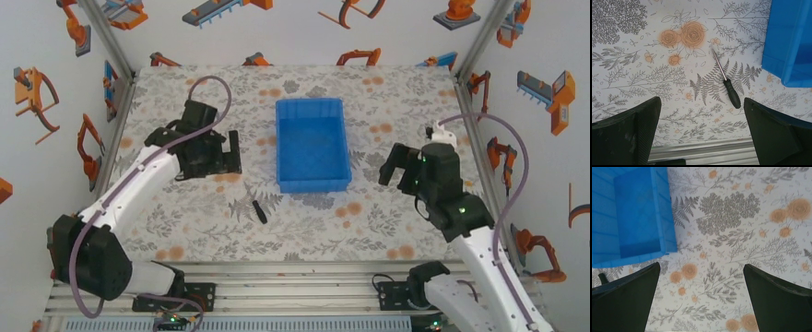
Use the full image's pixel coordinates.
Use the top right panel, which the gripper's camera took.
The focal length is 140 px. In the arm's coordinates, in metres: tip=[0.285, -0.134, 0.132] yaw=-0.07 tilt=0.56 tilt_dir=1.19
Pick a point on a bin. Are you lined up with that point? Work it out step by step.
Bin: pixel (788, 41)
Going straight down, the gripper lands at: (690, 71)
Gap right in the image ≈ 0.142 m
Gap up in the image ≈ 0.058 m
Image right, in the arm's axes = (cos(yaw), sin(yaw)) = (cos(-0.07), sin(-0.07)) = (0.998, -0.070)
Image up, in the arm's axes = (-sin(yaw), cos(yaw)) = (0.070, 0.998)
Move = gap right × image right + gap up × image up = 0.142 × (0.998, -0.070) + 0.058 × (0.070, 0.998) = (0.146, 0.048) m
Target = tip + move = (0.285, -0.134) + (0.146, 0.048) = (0.431, -0.086) m
Distance to move = √(0.146² + 0.048²) = 0.154 m
Lined up (within 0.02 m)? 0.154 ≥ 0.02, so no
